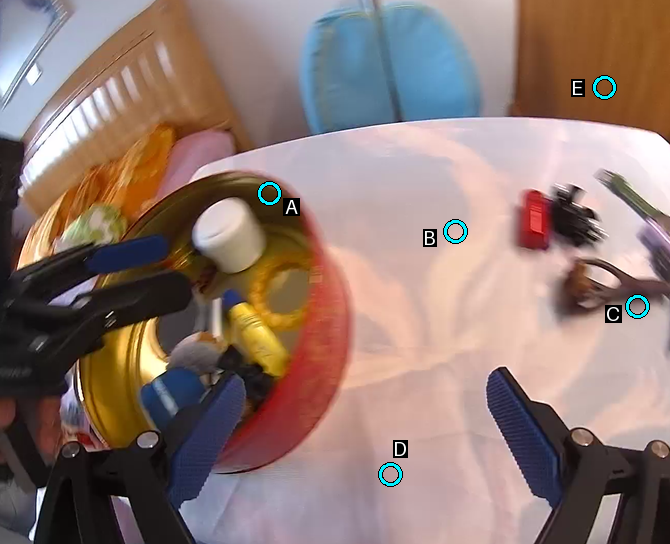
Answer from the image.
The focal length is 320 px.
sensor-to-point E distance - 39.1 cm
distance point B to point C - 19.4 cm
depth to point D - 18.7 cm
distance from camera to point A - 27.2 cm
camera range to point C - 18.1 cm
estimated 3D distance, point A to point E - 70.8 cm
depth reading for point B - 27.5 cm
